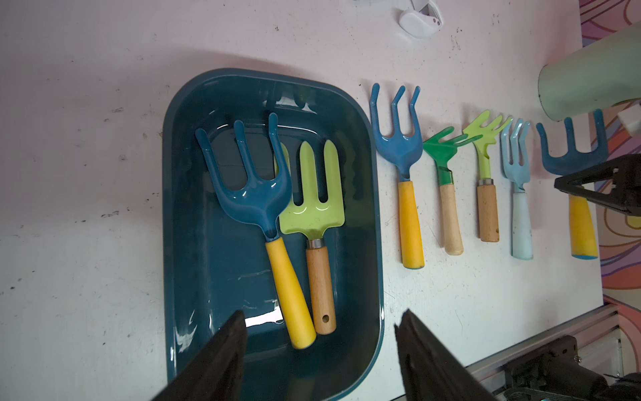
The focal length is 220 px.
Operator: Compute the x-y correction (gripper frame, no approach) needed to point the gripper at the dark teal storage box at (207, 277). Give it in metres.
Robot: 0.104 metres left, 0.066 metres down
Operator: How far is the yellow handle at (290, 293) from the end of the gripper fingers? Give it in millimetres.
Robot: ~127 millimetres
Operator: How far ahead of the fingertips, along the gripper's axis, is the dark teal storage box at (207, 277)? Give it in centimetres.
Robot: ~9.0 centimetres
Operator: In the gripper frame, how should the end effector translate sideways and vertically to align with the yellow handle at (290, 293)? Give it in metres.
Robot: 0.028 metres left, 0.085 metres down
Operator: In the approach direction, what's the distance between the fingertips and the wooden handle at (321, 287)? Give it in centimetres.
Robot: ~9.7 centimetres
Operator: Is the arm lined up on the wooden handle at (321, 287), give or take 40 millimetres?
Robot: no
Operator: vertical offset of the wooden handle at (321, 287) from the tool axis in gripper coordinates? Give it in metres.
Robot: 0.086 metres down
